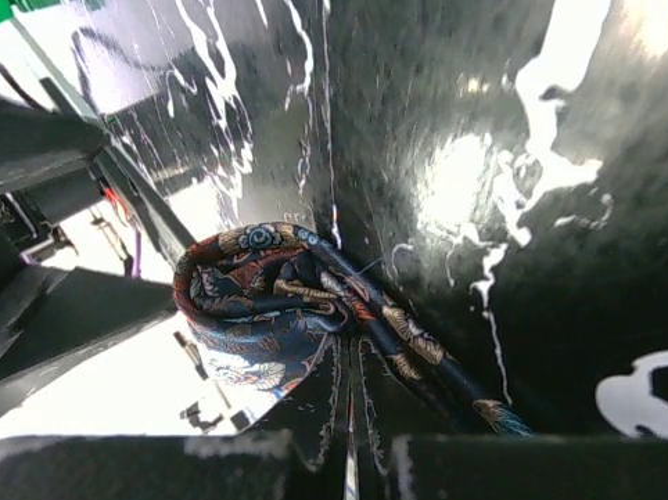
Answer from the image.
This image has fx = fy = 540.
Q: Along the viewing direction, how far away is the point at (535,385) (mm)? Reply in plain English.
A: The point at (535,385) lies at roughly 95 millimeters from the camera.
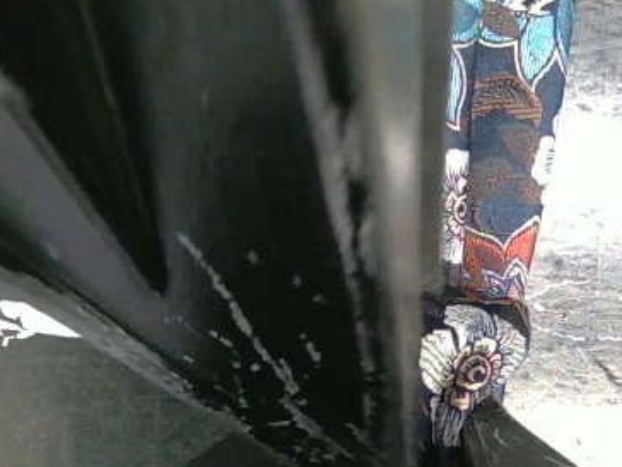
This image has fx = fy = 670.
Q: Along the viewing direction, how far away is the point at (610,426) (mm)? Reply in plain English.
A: The point at (610,426) lies at roughly 148 millimeters from the camera.
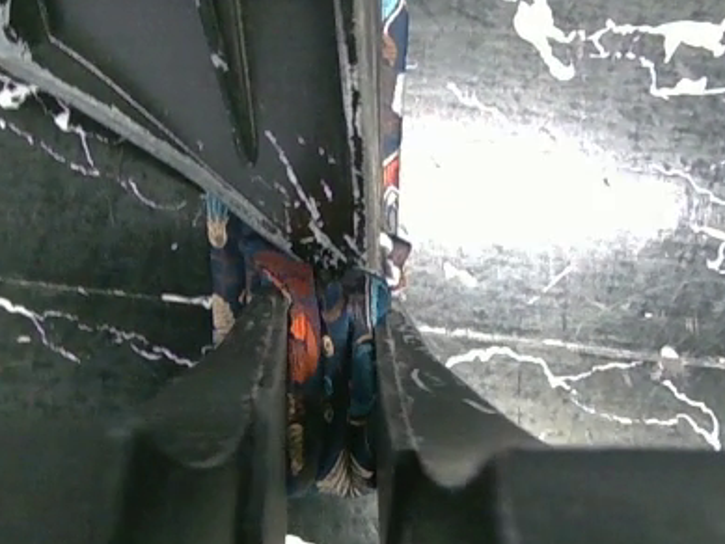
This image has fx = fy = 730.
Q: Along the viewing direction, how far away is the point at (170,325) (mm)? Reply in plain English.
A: The point at (170,325) lies at roughly 167 millimeters from the camera.
